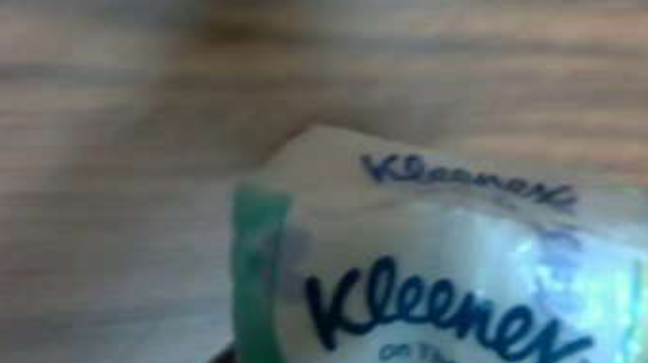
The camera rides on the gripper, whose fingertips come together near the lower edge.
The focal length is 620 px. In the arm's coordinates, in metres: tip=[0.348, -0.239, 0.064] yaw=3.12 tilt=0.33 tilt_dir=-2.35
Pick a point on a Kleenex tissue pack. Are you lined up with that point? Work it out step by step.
Kleenex tissue pack: pixel (467, 289)
Where the gripper would land: (345, 211)
Offset right in the image ≈ -0.001 m
Offset up in the image ≈ 0.027 m, ignoring height (the point only appears below the landing spot because of the viewpoint)
Image right, in the arm's axes = (cos(yaw), sin(yaw)) = (cos(3.12), sin(3.12)) = (-1.000, 0.022)
Image up, in the arm's axes = (-sin(yaw), cos(yaw)) = (-0.022, -1.000)
Move = offset right * image right + offset up * image up = -0.001 * (-1.000, 0.022) + 0.027 * (-0.022, -1.000) = (0.000, -0.027) m
Goal = tip + move = (0.348, -0.239) + (0.000, -0.027) = (0.348, -0.266) m
Length of the move = sqrt(0.000^2 + (-0.027)^2) = 0.027 m
Lined up (within 0.02 m)? 0.027 >= 0.02, so no
